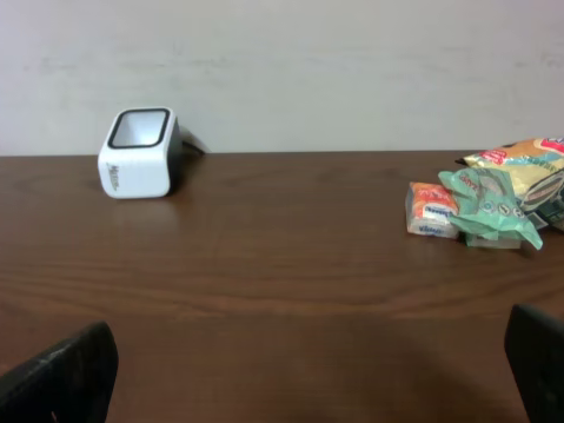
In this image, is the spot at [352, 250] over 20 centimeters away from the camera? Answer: yes
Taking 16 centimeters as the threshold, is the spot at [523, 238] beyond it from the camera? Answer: yes
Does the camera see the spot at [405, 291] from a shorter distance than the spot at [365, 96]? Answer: yes
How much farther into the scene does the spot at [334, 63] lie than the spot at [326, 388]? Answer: 27.0 centimeters
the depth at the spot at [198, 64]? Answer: 55.4 centimeters
